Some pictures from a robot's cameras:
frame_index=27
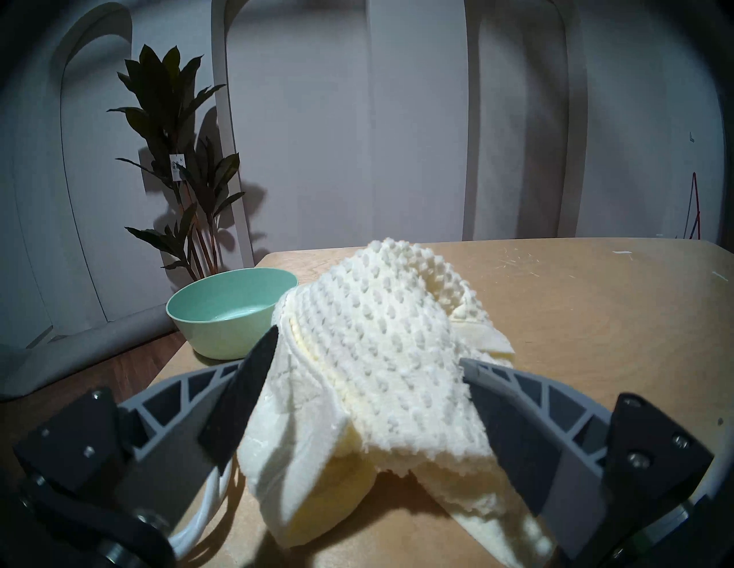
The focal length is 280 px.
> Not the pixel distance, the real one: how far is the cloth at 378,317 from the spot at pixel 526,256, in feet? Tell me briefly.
Roughly 1.4 feet.
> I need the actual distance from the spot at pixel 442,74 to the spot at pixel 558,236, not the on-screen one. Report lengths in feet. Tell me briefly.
About 4.3 feet apart.
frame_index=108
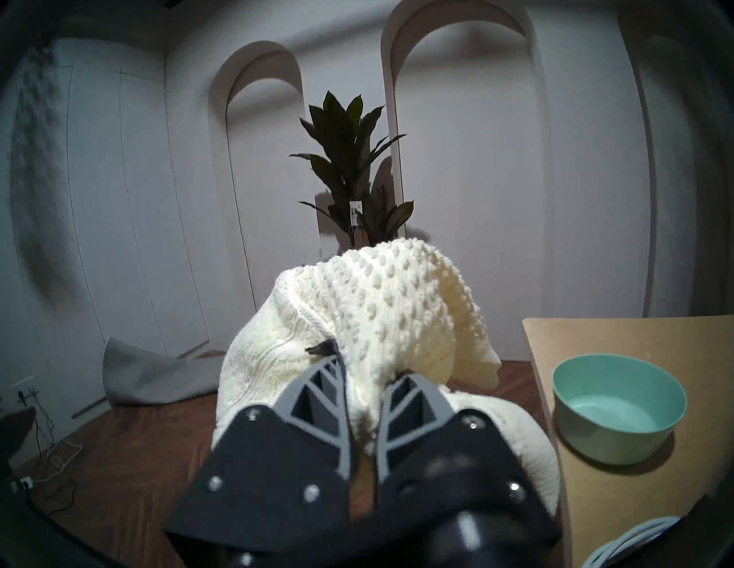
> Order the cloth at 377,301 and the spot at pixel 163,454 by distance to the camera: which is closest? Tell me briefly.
The cloth at 377,301, I think.
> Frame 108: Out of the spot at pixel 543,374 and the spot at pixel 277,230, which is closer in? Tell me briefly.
That would be the spot at pixel 543,374.
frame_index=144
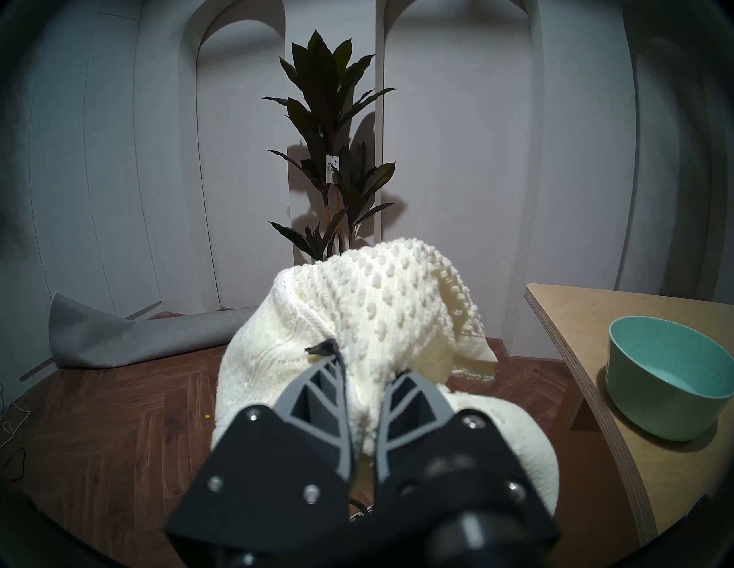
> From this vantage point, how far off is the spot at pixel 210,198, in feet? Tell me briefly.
I'd estimate 6.2 feet.
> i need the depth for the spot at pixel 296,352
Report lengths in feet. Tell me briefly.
About 0.4 feet from the camera.
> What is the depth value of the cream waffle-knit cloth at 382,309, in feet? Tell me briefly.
The cream waffle-knit cloth at 382,309 sits about 0.4 feet away.
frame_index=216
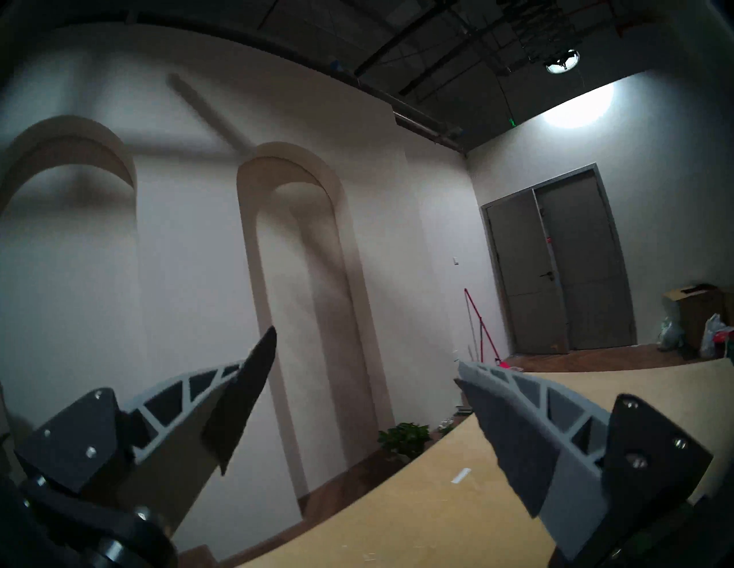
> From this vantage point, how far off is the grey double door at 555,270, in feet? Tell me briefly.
Somewhere near 10.5 feet.
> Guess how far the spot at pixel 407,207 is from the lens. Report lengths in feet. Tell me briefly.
Close to 8.1 feet.
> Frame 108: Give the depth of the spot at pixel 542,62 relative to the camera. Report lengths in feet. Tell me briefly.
I'd say 3.6 feet.
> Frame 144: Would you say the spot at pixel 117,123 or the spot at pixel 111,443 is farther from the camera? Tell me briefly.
The spot at pixel 117,123 sits farther back.
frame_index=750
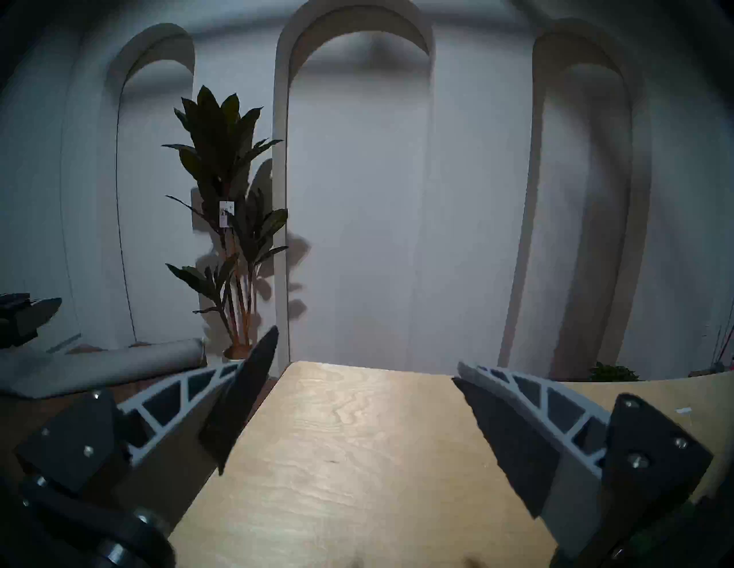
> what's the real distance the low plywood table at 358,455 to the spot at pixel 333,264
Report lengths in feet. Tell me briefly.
They're about 4.7 feet apart.
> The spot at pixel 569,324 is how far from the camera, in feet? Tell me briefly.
I'd say 5.4 feet.
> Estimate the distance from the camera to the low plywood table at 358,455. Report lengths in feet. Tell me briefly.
Looks like 1.0 feet.
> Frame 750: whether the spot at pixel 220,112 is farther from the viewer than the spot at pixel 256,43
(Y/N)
N
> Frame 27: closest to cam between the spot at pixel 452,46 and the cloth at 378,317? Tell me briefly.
The nearer one is the cloth at 378,317.
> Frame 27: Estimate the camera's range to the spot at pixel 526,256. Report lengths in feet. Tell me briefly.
It's roughly 1.4 feet from the lens.
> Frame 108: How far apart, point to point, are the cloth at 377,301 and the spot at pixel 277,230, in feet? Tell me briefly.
I'd say 6.8 feet.
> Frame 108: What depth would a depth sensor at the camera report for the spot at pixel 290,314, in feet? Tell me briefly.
0.4 feet from the camera.
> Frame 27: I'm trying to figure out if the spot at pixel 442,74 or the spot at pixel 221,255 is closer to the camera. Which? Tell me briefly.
The nearer one is the spot at pixel 442,74.
